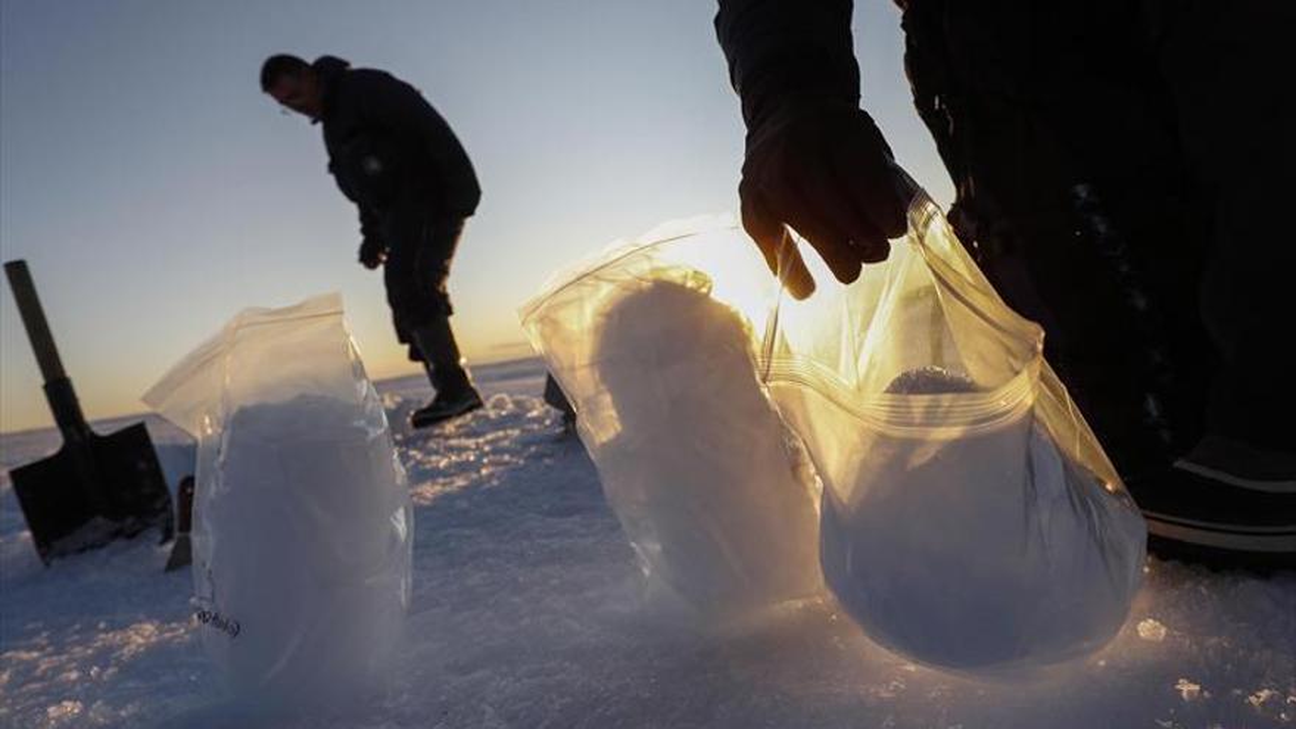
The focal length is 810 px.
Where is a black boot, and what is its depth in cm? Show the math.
Position in the image: (444, 374)
Edge pixels: (436, 317), (448, 418)
Size in pixels = √((448 − 436)² + (418 − 317)²) = 102 px
Real size ≈ 38.5 cm
Depth = focal length × real size ÷ size in pixels = 810 × 38.5 ÷ 102 = 305.7 cm
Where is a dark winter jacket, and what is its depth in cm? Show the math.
Position in the image: (391, 146)
Edge pixels: (312, 65), (461, 217)
Size in pixels = √((461 − 312)² + (217 − 65)²) = 213 px
Real size ≈ 77.2 cm
Depth = focal length × real size ÷ size in pixels = 810 × 77.2 ÷ 213 = 293.6 cm
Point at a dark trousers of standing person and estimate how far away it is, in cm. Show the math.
Position in the image: (424, 289)
Edge pixels: (410, 203), (441, 393)
Size in pixels = √((441 − 410)² + (393 − 203)²) = 193 px
Real size ≈ 71.9 cm
Depth = focal length × real size ÷ size in pixels = 810 × 71.9 ÷ 193 = 301.8 cm
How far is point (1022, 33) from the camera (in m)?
1.131
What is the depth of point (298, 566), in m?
1.001
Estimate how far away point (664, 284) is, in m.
1.076
